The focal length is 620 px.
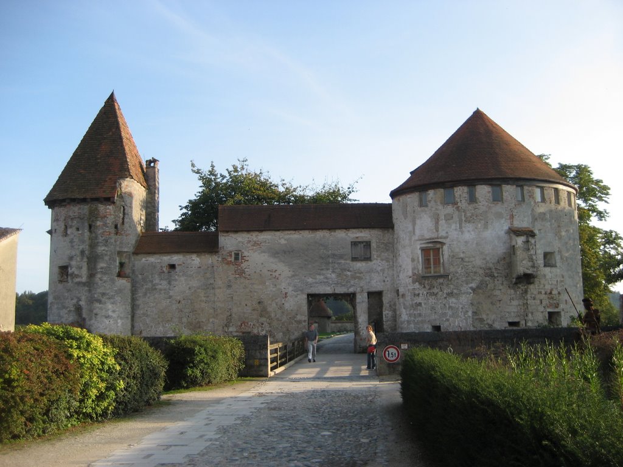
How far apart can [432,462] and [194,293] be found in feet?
86.5

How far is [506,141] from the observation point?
33.1m

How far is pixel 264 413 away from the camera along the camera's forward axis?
12.8 metres

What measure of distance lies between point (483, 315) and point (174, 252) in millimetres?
16581

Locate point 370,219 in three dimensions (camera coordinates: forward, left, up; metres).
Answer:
(34.22, -3.27, 0.76)

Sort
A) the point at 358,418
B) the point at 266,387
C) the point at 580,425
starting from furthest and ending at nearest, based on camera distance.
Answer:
the point at 266,387 → the point at 358,418 → the point at 580,425

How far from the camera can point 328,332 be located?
6925cm

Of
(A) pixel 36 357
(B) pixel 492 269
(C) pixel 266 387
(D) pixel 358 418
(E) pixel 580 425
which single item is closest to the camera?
(E) pixel 580 425

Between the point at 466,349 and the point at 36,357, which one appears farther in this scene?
the point at 466,349

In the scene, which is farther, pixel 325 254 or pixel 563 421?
pixel 325 254

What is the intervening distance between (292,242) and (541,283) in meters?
12.9

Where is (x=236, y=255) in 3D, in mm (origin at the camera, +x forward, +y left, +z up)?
(33875, 4106, -1180)

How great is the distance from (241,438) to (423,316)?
21691 mm

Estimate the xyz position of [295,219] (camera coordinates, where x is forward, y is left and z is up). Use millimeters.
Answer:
(34438, 862, 794)

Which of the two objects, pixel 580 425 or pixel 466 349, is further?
pixel 466 349

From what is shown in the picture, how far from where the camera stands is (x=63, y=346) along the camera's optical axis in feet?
36.0

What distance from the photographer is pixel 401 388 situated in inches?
510

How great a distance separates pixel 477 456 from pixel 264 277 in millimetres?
27917

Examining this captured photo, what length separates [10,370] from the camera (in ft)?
30.2

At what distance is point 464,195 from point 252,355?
1483cm

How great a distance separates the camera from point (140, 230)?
35.3 meters

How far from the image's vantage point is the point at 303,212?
34844mm

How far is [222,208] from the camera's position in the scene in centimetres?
3516
